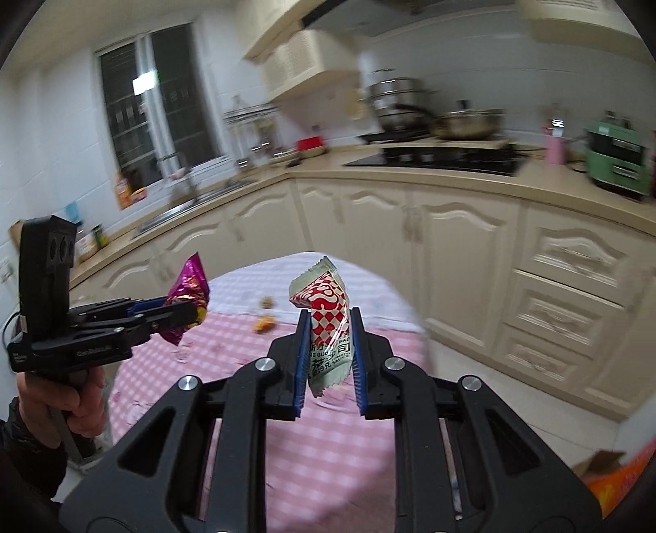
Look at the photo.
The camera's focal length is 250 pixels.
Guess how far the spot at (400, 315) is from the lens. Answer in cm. 35.8 centimetres
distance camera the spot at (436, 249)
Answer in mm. 849 millimetres
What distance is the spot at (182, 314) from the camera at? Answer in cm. 16.5 centimetres
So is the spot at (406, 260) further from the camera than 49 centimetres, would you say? yes
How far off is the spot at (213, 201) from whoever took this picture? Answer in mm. 1196 millimetres
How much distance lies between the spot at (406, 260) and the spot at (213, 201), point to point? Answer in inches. 38.6 inches
